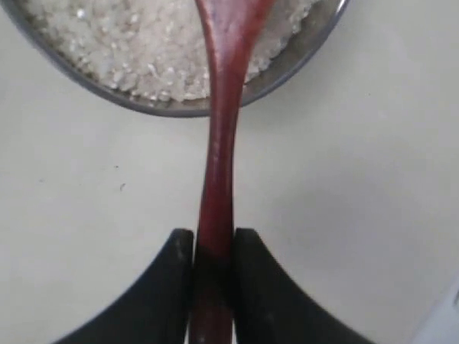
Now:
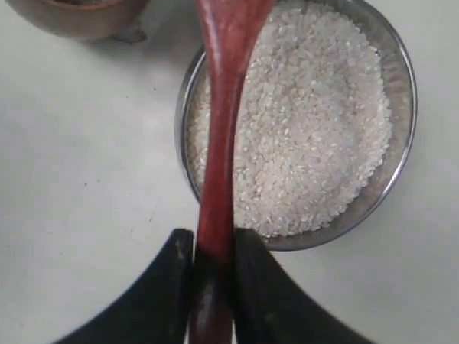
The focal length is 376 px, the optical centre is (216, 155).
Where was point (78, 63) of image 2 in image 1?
out of view
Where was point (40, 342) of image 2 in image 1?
out of view
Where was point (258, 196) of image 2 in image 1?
[135, 30]
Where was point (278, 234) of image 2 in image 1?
[170, 96]
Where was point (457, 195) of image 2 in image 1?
[401, 79]
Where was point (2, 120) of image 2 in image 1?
out of view
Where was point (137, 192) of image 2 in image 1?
out of view
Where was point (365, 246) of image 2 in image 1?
[294, 138]
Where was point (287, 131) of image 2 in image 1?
out of view
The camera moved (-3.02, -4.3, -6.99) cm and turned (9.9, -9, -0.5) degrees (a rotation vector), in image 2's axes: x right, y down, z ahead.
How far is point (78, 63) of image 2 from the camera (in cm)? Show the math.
Match in image 1: out of view, so can't triangulate
Estimated depth ~ 21.7 cm
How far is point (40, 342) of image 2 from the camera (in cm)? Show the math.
Match in image 1: out of view, so can't triangulate
Estimated depth ~ 25.1 cm
